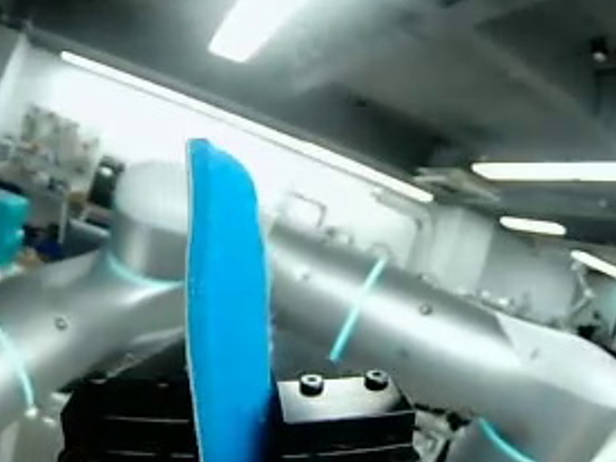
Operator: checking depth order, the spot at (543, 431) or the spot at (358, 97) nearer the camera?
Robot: the spot at (543, 431)
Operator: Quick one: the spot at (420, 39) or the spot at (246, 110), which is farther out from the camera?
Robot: the spot at (246, 110)
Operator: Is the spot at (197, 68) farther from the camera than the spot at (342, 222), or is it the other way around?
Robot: the spot at (342, 222)
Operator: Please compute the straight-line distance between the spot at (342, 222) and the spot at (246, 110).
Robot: 1.66 m
